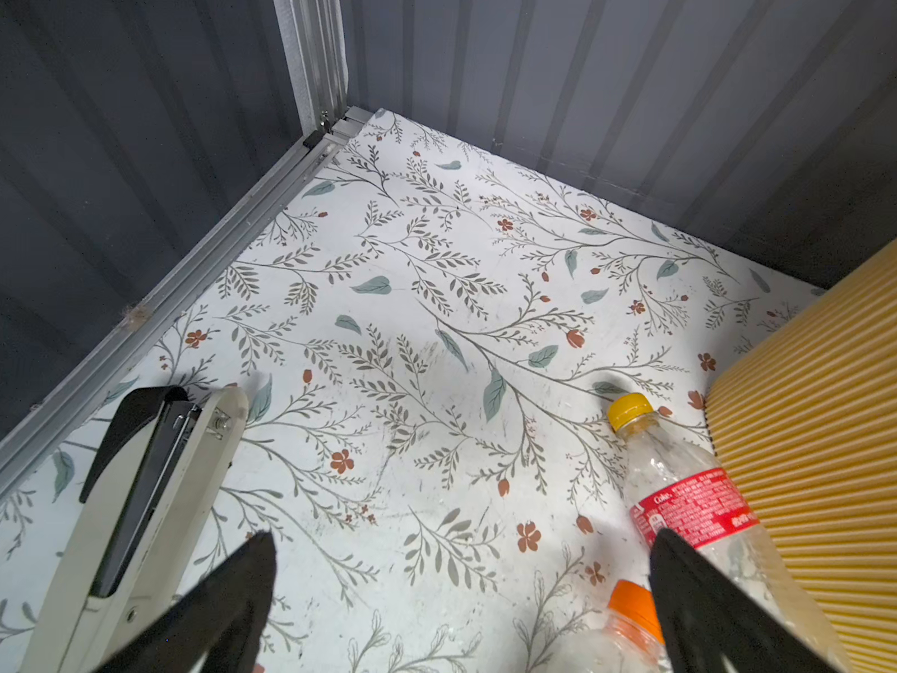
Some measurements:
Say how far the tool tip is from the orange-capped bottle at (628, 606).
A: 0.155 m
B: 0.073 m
A
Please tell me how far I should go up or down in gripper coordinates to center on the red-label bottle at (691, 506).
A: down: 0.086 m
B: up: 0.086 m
A
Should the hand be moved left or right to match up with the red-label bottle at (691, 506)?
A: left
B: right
B
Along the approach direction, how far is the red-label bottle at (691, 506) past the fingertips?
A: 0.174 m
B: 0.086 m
B
